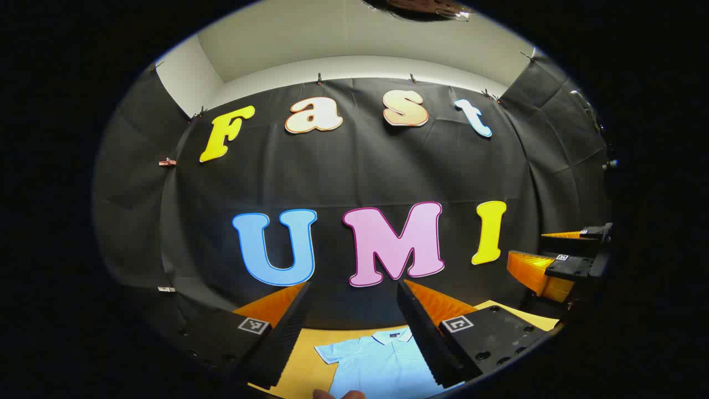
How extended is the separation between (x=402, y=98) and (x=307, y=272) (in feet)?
2.886

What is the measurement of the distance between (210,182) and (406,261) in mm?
867

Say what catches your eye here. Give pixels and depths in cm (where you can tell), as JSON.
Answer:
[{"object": "light blue polo shirt", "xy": [376, 363]}, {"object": "black cloth wall", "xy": [360, 172], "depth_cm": 60.1}, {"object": "tan table", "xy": [302, 360]}]

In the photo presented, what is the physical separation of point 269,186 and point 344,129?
14.37 inches

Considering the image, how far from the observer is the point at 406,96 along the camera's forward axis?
621 mm

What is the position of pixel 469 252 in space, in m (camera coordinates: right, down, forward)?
(0.447, 0.216, 0.556)

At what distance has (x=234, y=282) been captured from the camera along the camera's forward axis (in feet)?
1.805

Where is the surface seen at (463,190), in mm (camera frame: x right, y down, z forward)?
(415, -55, 581)

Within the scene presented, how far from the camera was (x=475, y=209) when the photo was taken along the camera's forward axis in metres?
0.573

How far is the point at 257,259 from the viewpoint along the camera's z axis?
0.559 m

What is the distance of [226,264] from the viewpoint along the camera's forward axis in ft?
1.817

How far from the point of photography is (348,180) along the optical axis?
1.958 feet

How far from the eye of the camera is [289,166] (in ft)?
1.948

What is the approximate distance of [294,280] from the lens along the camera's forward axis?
1.846 ft

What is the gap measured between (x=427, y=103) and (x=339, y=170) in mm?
531
